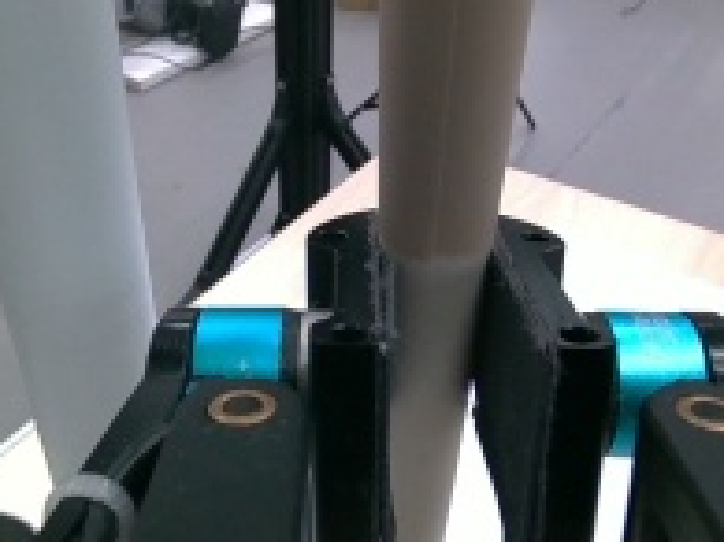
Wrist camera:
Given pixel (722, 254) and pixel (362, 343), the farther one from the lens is pixel (722, 254).
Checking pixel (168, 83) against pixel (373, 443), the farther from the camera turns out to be pixel (168, 83).
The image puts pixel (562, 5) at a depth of 2.944 m.
